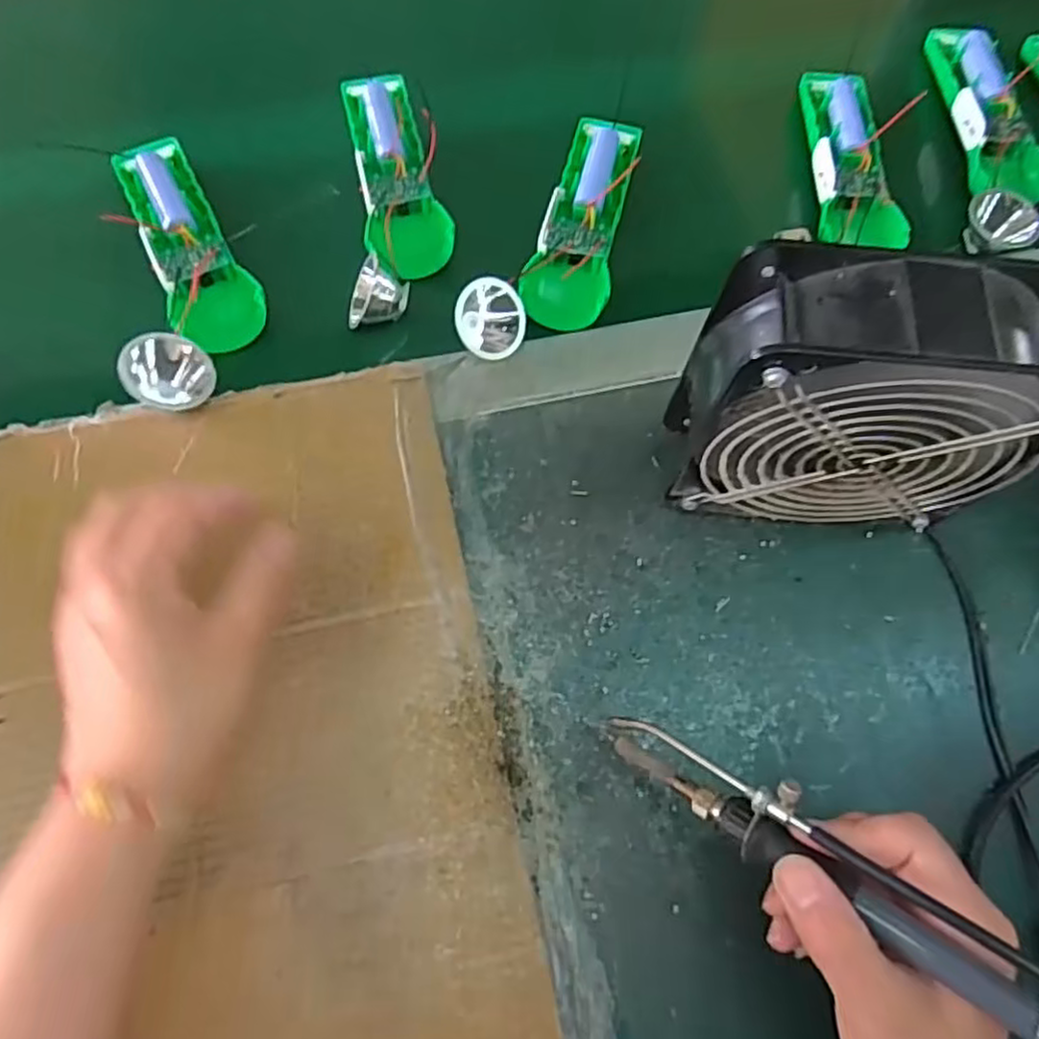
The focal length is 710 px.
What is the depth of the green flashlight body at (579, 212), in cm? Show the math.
Edge pixels: (599, 119), (553, 331)
Physical size ≈ 13.2 cm
Size in the image = √((599 − 553)² + (331 − 119)²) = 217 px
Distance from the camera = focal length × physical size ÷ size in the image = 710 × 13.2 ÷ 217 = 43.2 cm
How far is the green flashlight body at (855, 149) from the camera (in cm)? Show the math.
Edge pixels: (841, 73), (865, 247)
Physical size ≈ 11.2 cm
Size in the image = √((865 − 841)² + (247 − 73)²) = 176 px
Distance from the camera = focal length × physical size ÷ size in the image = 710 × 11.2 ÷ 176 = 45.2 cm
